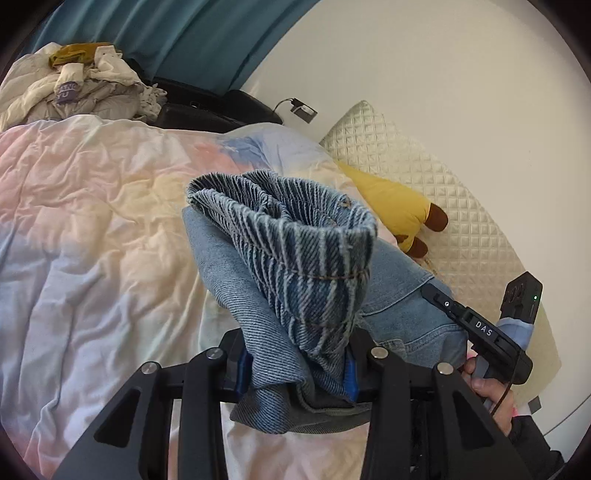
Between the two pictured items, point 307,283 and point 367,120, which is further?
point 367,120

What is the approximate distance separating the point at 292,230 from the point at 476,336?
0.234 m

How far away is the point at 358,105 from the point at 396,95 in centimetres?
20.9

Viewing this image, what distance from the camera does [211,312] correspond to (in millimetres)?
258

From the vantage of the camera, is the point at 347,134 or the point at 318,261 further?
the point at 347,134

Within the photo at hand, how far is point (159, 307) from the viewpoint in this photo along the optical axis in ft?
0.752

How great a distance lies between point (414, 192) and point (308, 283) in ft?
2.453

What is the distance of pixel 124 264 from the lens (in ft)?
0.809

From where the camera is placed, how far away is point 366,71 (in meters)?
0.859

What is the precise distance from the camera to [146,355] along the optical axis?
19.1 centimetres

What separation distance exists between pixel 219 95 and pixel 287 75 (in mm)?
553

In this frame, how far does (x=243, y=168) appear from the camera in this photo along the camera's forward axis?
630 millimetres

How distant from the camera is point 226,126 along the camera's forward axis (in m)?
0.856

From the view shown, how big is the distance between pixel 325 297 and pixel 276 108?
147.7 cm

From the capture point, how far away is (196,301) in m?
0.264

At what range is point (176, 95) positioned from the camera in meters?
1.040

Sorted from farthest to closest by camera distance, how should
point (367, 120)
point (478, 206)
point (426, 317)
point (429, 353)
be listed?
point (367, 120), point (478, 206), point (426, 317), point (429, 353)

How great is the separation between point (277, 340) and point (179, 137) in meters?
0.671

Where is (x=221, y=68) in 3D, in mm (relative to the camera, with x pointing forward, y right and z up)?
(1134, -513, 1284)

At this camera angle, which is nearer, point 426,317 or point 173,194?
point 426,317

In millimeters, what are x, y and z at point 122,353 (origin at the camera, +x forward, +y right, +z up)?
(178, -189, -111)

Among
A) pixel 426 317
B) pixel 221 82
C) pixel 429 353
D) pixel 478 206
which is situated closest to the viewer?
pixel 429 353

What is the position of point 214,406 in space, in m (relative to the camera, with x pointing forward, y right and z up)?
(0.056, -0.025, -0.048)
